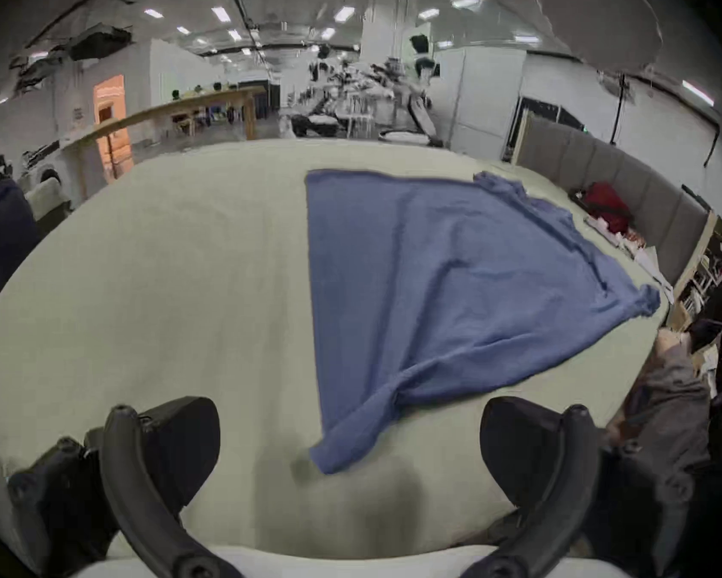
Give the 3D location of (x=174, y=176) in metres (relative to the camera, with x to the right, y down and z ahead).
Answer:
(-0.443, -0.267, 0.425)

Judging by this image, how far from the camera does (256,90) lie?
3.835ft

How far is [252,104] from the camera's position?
4.028 ft

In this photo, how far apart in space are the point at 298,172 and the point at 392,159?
276mm

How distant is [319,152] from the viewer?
0.580m

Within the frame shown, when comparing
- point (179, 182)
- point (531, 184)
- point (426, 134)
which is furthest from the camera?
point (426, 134)

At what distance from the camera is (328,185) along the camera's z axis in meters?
0.372

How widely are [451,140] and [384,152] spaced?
10.458 feet

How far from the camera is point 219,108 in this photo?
4.035 m

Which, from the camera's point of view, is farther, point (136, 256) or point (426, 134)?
point (426, 134)

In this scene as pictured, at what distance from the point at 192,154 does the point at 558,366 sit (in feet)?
3.409

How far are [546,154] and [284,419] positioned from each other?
154.4 cm

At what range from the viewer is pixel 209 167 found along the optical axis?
46.2 centimetres

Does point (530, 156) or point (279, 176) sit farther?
point (530, 156)

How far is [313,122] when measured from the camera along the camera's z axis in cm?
292.0

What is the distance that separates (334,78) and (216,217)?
3.765m

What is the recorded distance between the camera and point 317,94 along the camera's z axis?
276.1cm

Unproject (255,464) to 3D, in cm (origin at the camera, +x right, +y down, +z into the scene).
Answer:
(-5.3, 9.1, 9.6)

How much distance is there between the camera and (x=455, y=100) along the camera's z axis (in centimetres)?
260.8

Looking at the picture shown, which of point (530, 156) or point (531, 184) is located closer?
point (531, 184)

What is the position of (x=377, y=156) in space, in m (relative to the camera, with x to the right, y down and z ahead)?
(0.046, -0.351, 0.581)

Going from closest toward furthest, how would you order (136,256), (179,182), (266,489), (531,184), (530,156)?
(266,489)
(136,256)
(179,182)
(531,184)
(530,156)

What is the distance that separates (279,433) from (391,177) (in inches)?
17.48
